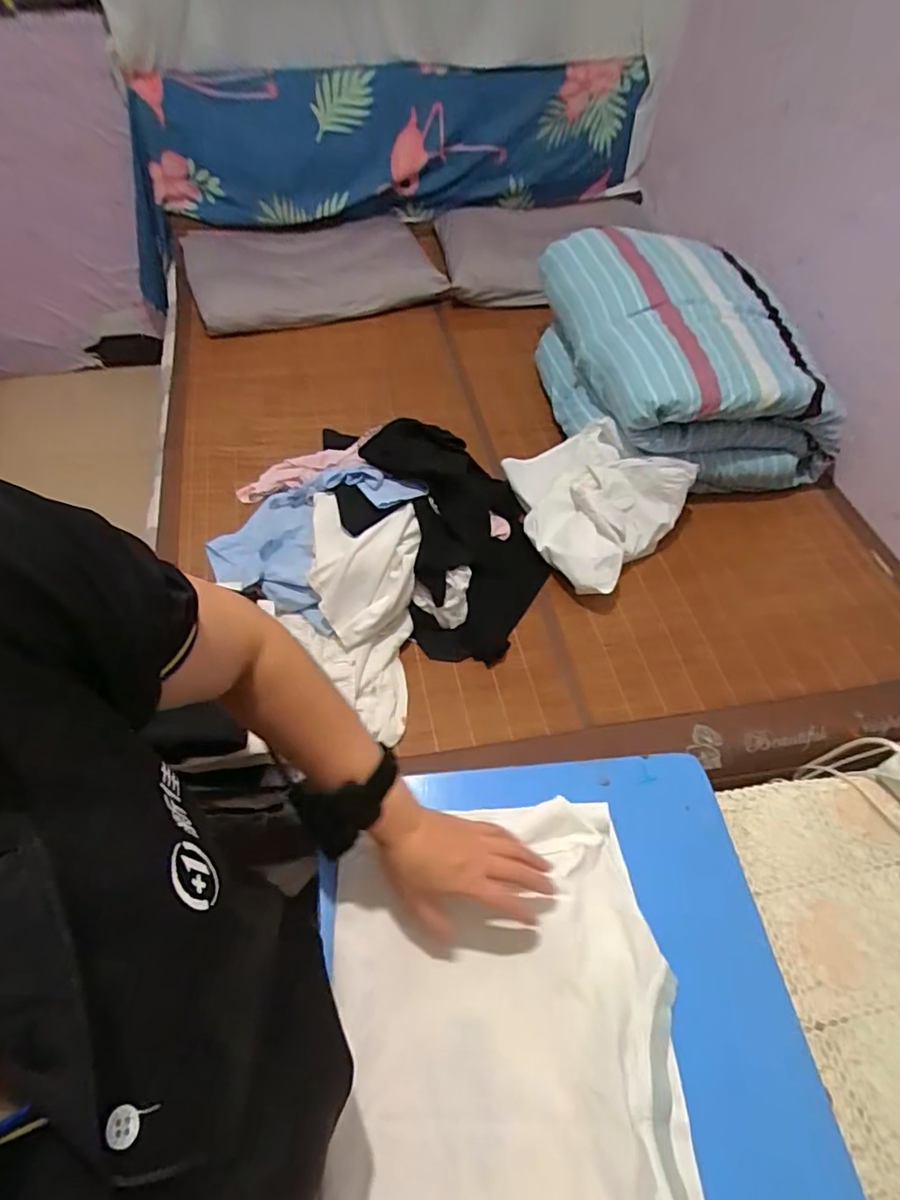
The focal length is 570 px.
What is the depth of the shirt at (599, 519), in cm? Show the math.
Endpoints: (570, 586), (694, 465)
True size ≈ 35.7 cm
Size in pixels = √((694 − 570)² + (586 − 465)²) = 173 px
Distance from the camera = focal length × true size ÷ size in pixels = 570 × 35.7 ÷ 173 = 117.6 cm
